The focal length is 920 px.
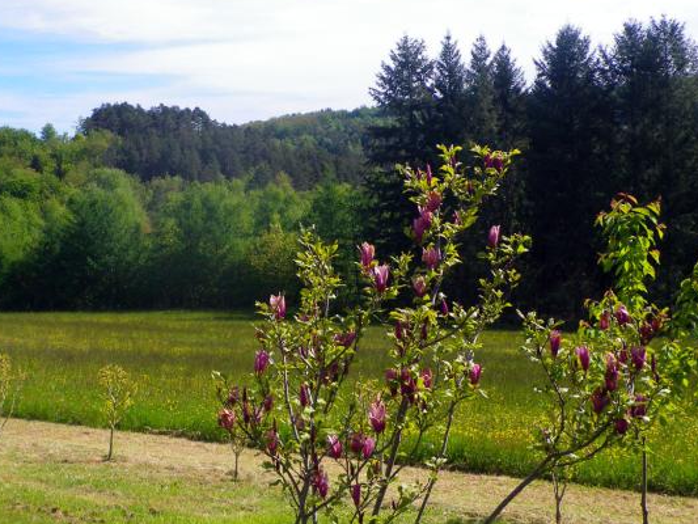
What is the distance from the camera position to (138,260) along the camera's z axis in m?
76.2

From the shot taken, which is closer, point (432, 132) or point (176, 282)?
point (432, 132)

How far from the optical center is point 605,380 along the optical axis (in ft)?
15.6

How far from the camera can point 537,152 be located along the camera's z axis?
51769 mm

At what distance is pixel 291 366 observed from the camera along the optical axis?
519cm

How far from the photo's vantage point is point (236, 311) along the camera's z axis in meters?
70.1

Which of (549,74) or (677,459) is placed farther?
(549,74)

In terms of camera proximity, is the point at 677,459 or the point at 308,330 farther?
the point at 677,459

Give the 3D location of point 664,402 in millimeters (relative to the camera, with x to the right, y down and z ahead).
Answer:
(1596, 715, 4927)

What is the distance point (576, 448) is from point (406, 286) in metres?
1.25

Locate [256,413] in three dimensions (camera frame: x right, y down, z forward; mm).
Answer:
(-509, 819, 5002)

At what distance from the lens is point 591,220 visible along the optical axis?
4710 cm

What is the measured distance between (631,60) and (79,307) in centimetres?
4577

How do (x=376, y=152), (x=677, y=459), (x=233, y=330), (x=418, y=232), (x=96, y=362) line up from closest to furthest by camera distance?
(x=418, y=232) < (x=677, y=459) < (x=96, y=362) < (x=233, y=330) < (x=376, y=152)

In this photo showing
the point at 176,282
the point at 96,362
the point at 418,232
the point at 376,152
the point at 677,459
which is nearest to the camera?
the point at 418,232

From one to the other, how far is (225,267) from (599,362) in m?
71.0

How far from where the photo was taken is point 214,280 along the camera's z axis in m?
75.6

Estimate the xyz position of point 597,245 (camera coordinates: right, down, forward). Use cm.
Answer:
(1210, -83, 4681)

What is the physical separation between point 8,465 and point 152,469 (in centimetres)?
195

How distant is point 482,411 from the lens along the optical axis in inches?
706

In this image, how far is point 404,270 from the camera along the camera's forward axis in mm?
5156

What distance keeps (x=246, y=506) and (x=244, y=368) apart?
48.9 feet

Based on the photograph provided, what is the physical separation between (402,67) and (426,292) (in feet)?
162
